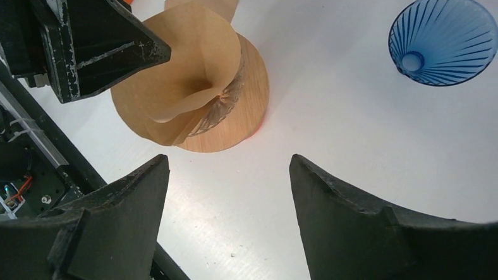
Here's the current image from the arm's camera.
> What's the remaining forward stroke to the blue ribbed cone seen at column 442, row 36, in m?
0.178
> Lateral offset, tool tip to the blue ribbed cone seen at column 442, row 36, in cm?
right 22.9
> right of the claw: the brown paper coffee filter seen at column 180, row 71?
no
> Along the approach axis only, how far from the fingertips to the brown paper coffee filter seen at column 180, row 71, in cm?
10.3
